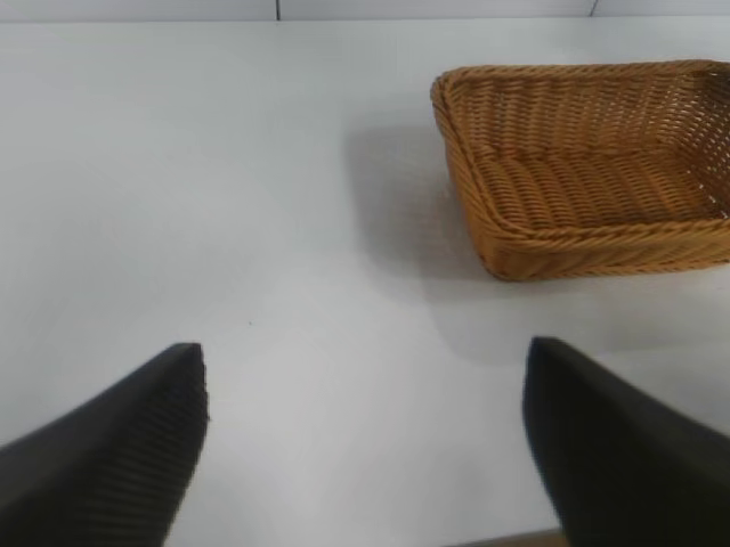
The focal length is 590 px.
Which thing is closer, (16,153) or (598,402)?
(598,402)

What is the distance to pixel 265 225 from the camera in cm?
48.0

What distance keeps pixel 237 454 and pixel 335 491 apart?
0.211 feet

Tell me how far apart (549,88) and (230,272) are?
30.8cm

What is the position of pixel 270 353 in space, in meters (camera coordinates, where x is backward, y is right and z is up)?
(-0.407, -0.070, -0.066)

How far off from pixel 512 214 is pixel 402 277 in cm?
11.4

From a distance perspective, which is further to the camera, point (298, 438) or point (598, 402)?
point (298, 438)

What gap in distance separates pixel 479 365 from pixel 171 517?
32.9 cm

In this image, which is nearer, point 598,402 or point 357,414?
point 598,402

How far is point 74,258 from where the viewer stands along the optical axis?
1.451ft

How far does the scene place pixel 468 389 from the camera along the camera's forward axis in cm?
40.3

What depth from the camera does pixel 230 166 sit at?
518mm

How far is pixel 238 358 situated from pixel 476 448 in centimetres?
16.8

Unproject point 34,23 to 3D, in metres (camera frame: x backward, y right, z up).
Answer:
(-0.626, -0.355, 0.248)

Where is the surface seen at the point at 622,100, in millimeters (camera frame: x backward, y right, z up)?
(-527, 222, 140)

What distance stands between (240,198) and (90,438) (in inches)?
16.84

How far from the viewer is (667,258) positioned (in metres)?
0.436

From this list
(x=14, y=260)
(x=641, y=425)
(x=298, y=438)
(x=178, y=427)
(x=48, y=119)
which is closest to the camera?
(x=641, y=425)

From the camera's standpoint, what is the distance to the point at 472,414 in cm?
39.2

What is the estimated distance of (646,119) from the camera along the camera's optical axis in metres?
0.543

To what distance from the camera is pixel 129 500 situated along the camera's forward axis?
0.088m

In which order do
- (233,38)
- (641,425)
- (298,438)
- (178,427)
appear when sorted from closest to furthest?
1. (641,425)
2. (178,427)
3. (298,438)
4. (233,38)

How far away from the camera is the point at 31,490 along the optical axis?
0.215ft
